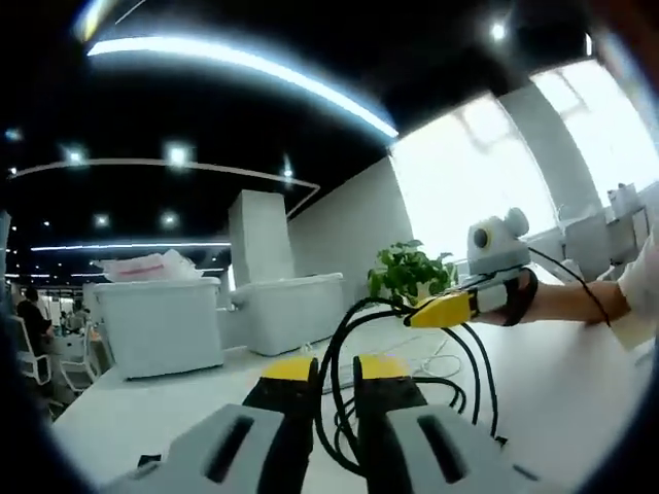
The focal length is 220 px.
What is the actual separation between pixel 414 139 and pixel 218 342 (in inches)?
123.73

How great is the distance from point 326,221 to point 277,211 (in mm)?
940

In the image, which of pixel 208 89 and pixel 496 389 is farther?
pixel 208 89

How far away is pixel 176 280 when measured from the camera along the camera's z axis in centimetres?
48.2

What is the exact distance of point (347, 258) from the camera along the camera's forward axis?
349.5 centimetres

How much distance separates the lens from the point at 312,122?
2.426 metres

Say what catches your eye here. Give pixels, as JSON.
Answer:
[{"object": "white bench", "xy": [556, 381]}, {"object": "cable", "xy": [335, 355]}]

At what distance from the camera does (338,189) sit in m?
3.687

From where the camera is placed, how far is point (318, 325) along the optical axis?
76.3cm

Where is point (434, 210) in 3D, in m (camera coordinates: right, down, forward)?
(1.220, -0.514, 2.504)

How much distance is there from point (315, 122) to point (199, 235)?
3.769 meters

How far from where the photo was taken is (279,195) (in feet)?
11.472

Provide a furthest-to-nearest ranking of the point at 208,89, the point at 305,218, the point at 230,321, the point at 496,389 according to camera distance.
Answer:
the point at 305,218
the point at 208,89
the point at 230,321
the point at 496,389

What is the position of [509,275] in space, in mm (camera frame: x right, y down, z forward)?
(182, 25, 175)

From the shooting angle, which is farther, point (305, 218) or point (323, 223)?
point (305, 218)

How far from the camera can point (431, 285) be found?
0.859m

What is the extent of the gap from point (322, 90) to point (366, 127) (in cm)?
123.6

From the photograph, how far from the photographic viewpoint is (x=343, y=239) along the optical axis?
3.565 m
